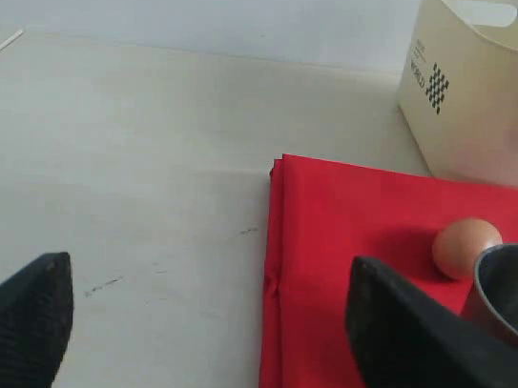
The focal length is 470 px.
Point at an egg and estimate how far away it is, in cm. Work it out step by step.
Location: (459, 243)
Edges: (441, 272), (484, 220)
Size in pixels = √((484 − 441)² + (272 − 220)²) = 67 px
True size ≈ 4.6 cm
Distance from the camera = focal length × true size ÷ size in pixels = 470 × 4.6 ÷ 67 = 32.3 cm
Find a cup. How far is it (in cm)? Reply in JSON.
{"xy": [491, 317], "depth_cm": 22.1}
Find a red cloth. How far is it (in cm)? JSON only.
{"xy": [334, 212], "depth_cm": 36.3}
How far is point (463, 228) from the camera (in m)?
0.33
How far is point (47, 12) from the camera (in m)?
0.70
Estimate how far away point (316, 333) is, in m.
0.28
